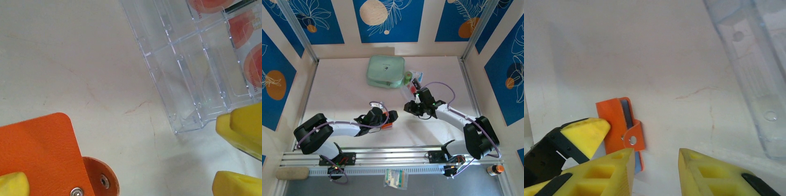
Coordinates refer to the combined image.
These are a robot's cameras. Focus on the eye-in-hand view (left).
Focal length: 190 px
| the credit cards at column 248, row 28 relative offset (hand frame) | 0.145 m right, 0.068 m up, 0.157 m forward |
